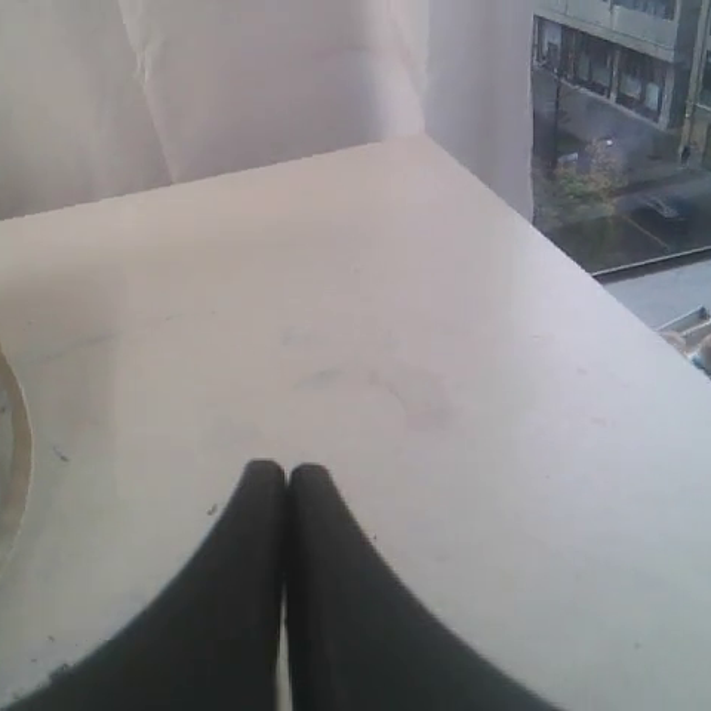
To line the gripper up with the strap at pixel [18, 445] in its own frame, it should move 15.0 cm left and 14.0 cm down.
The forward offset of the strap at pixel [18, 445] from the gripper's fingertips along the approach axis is 26.8 cm.
